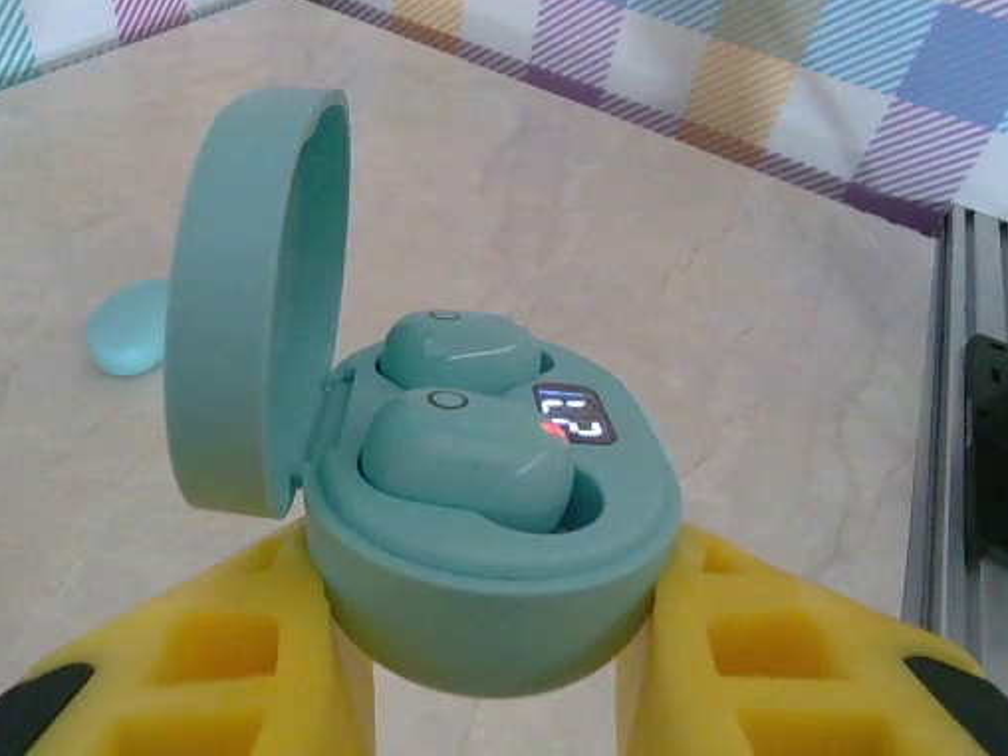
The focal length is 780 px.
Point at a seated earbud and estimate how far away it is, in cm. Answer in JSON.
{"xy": [441, 348], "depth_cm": 9.3}
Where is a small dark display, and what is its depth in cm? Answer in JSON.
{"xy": [572, 407], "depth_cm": 9.2}
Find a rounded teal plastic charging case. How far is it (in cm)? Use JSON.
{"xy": [471, 606], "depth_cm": 6.4}
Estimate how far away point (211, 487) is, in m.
0.066
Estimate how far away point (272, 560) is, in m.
0.077
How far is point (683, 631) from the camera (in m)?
0.063
